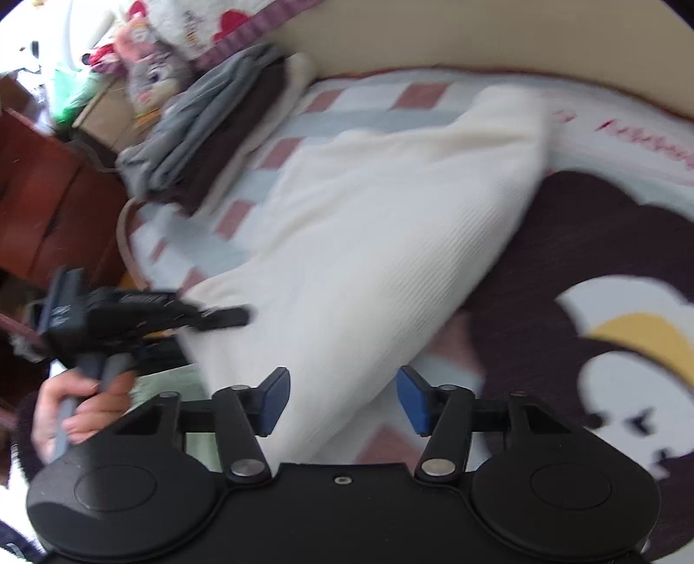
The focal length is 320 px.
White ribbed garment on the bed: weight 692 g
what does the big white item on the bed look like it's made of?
ribbed knit fabric
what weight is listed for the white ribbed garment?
692 g
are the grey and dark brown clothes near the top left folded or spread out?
folded, in a stack
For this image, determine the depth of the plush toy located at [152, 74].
0.608m
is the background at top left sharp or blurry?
blurry
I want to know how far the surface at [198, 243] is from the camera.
0.518m
